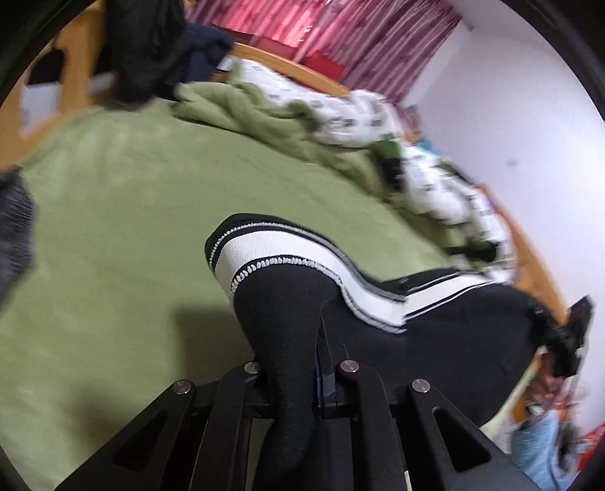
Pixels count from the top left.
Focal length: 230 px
If I'm looking through this camera, how far away is the green bed at <114, 227> (centimeters)? Format: JSON

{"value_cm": 23.3}

Estimate how far from the lens the surface at <312, 77> is. Report lengths in centimeters. Format: JSON

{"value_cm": 68.8}

In this picture, how far from the camera is the surface at <179, 357> (centimeters)? Format: JSON

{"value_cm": 19.2}

Quick one: the surface at <157, 115> nearer the lens than the surface at <134, 361>? Format: JSON

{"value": false}

So how much further back is the surface at <466, 160> than the surface at <117, 186>, then (centimeters)? Format: JSON

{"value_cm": 113.5}

Estimate depth: the surface at <465, 225>. Report lengths in centimeters. Format: JSON

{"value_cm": 73.6}

